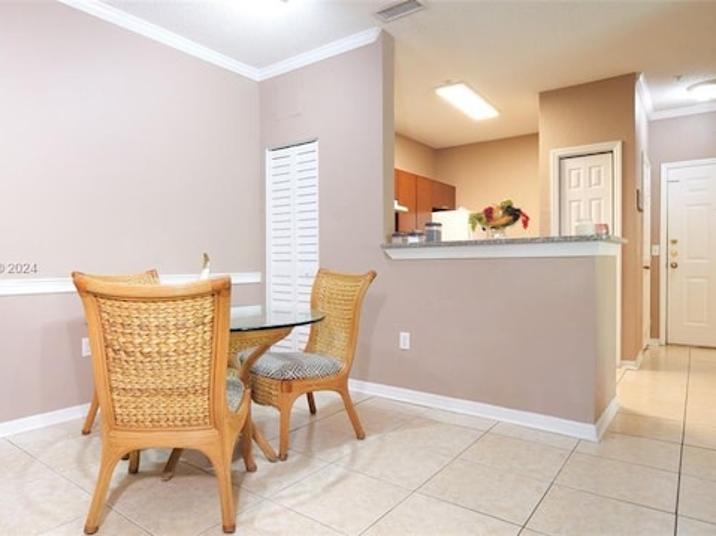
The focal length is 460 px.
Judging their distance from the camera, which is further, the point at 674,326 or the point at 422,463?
the point at 674,326

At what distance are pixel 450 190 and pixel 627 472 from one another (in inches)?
191

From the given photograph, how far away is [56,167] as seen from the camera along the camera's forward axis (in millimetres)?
2554

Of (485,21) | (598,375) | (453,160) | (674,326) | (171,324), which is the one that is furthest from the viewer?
(453,160)

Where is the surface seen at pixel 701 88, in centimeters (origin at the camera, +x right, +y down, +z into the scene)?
(309, -162, 442)

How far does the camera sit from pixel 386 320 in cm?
325

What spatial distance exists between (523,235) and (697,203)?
172cm

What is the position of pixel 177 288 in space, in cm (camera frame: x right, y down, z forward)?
(-55, 6, 134)

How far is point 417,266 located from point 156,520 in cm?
209

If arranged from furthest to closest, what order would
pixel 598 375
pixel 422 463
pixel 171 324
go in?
pixel 598 375
pixel 422 463
pixel 171 324

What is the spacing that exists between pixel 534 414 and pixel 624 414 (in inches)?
26.9

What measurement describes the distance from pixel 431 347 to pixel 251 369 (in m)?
1.29

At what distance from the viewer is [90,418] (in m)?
2.36

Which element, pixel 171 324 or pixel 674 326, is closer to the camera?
pixel 171 324

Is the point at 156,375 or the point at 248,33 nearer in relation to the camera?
the point at 156,375

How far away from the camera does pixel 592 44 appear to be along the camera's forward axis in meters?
3.53

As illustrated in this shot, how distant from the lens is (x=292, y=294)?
12.2ft

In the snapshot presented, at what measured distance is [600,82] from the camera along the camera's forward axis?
4228mm

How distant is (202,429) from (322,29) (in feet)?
9.05

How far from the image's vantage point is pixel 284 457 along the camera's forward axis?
2124 mm

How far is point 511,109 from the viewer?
5.08 metres

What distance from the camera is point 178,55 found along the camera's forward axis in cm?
322

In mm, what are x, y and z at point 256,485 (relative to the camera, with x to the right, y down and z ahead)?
(-426, 907, 1873)
